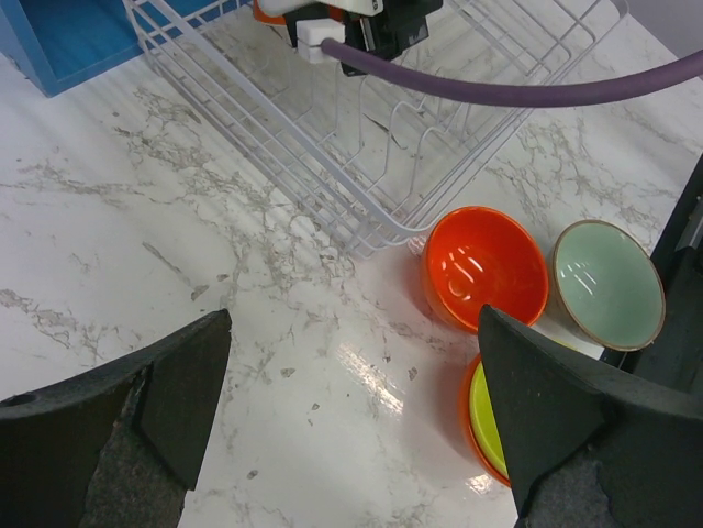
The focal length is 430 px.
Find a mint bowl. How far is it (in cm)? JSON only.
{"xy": [607, 284], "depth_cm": 41.1}
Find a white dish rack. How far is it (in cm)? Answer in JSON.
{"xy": [363, 166], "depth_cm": 41.5}
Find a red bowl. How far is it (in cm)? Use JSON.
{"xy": [486, 267], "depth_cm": 38.8}
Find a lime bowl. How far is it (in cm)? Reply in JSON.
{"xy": [486, 424], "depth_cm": 30.1}
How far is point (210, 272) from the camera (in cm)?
33.8
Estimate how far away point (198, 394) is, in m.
0.119
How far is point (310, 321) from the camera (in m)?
0.348
